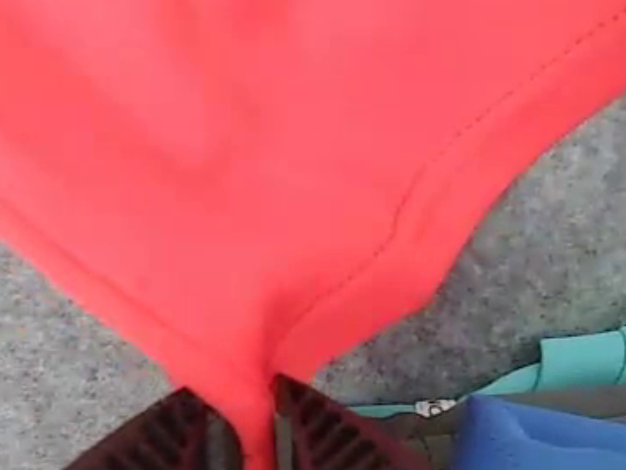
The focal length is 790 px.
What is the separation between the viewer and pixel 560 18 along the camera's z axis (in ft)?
0.504

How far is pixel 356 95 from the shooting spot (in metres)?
0.156

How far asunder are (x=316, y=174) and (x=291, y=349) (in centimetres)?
3.5

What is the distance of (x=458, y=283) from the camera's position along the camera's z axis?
19.1cm

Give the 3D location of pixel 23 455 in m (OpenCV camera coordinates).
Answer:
(-0.068, 0.052, 0.186)

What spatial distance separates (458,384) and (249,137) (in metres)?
0.089

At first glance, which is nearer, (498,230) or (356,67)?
(356,67)

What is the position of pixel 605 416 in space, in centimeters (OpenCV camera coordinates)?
(6.5, 4.0, 17.7)

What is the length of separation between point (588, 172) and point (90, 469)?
0.441ft

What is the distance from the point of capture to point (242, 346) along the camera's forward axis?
0.141 metres

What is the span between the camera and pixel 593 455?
0.137 meters

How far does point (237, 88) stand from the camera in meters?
0.152

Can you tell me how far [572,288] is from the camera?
0.196m

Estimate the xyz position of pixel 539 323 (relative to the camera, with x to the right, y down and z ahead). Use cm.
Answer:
(5.7, 2.2, 19.8)

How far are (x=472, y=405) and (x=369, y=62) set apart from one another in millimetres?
68

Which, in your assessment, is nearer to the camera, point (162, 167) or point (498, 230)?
point (162, 167)

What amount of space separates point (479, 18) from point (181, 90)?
0.059 metres

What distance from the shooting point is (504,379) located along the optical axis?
0.638 ft

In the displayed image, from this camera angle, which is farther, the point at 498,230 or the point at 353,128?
the point at 498,230

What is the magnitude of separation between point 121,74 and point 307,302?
2.18 inches

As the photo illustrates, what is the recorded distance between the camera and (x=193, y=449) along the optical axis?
4.33 inches
